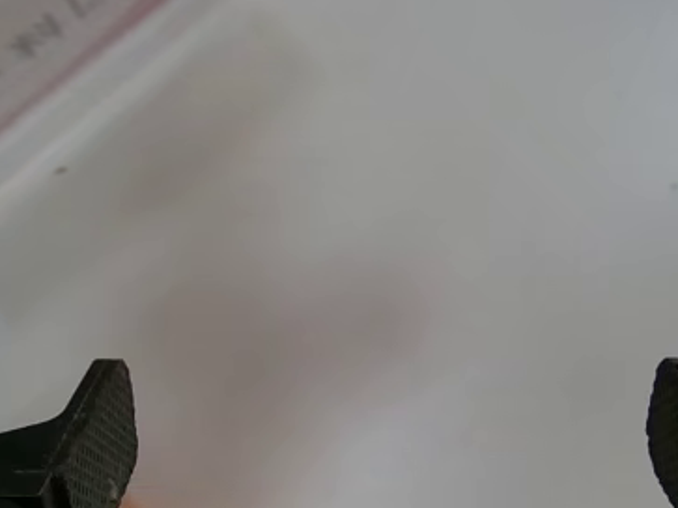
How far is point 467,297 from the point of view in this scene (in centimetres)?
39.8

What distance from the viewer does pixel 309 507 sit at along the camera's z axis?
0.390 meters

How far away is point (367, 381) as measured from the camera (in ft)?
1.295

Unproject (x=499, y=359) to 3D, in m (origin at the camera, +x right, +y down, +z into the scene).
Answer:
(0.079, 0.052, 0.399)

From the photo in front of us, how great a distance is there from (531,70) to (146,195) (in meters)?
0.192

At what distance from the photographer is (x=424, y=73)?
0.397 meters

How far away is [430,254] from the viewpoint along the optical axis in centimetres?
39.8

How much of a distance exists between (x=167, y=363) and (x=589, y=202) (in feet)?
0.717

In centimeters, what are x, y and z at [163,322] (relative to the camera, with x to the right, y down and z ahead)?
(-8.5, 3.3, 39.1)

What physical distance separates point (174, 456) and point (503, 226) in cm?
19.5

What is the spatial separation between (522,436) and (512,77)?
174 mm

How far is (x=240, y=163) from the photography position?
396 mm

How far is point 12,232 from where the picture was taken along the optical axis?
387 mm

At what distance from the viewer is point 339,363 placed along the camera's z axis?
39.4 centimetres

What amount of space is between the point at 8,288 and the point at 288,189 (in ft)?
0.466

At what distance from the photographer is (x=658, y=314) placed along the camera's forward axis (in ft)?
1.316

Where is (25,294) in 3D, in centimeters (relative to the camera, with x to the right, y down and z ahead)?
(-15.1, 2.0, 38.7)
